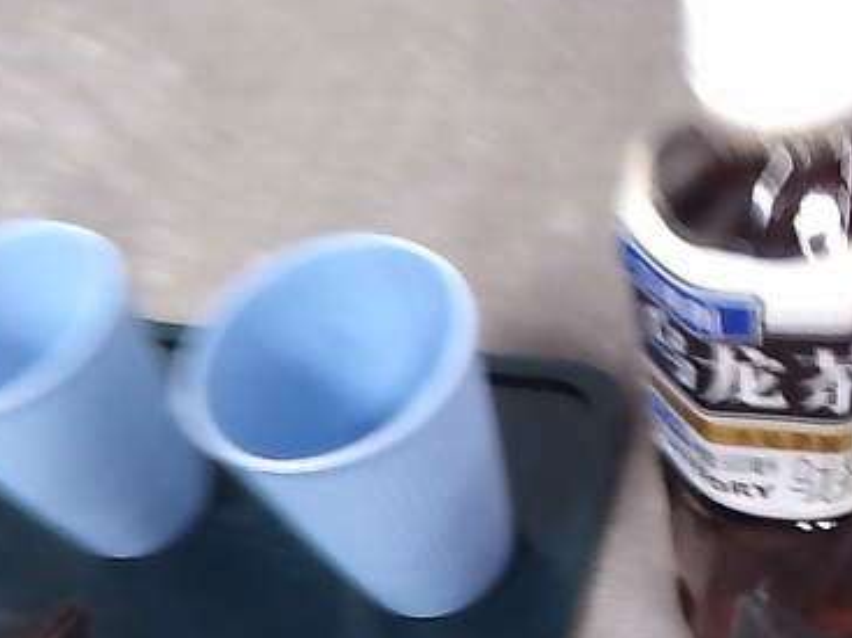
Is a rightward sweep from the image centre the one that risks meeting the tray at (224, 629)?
no
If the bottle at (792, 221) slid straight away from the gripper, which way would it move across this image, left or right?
right
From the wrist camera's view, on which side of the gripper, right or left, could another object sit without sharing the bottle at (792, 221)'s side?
left
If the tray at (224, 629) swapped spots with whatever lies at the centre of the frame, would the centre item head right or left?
left
